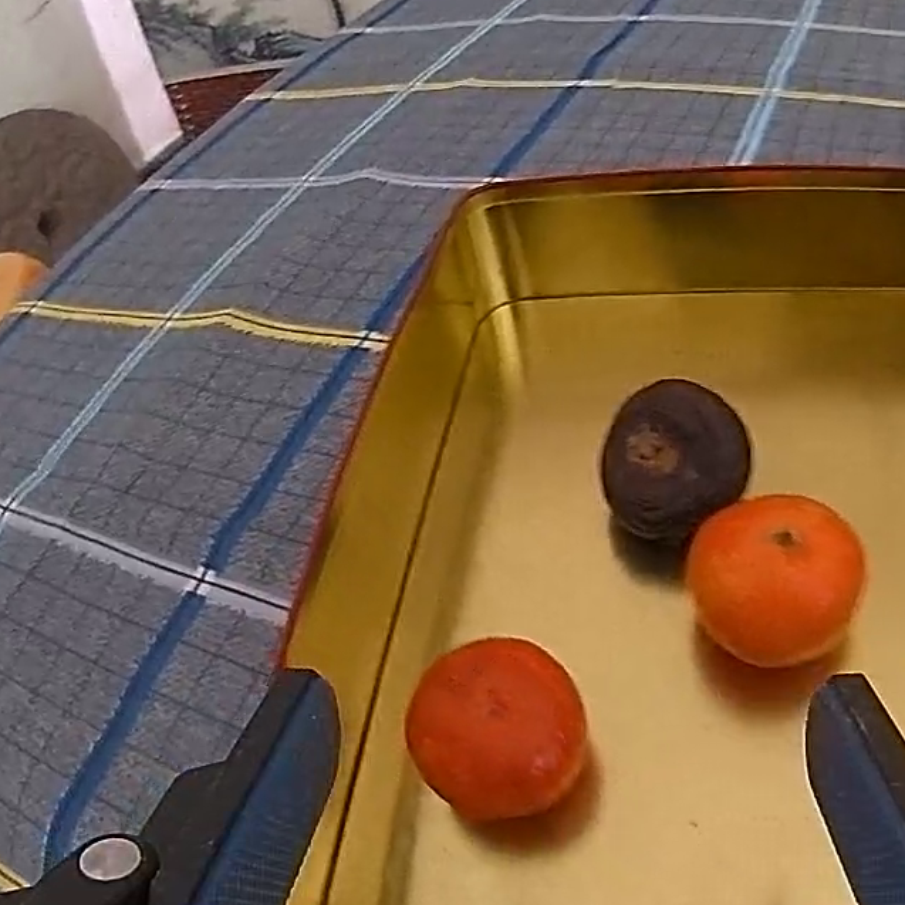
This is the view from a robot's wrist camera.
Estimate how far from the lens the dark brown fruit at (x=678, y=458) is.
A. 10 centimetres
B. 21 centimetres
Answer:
B
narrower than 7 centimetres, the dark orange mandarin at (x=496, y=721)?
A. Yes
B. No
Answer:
A
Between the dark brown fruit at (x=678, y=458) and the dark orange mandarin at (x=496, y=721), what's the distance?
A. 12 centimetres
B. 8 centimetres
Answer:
B
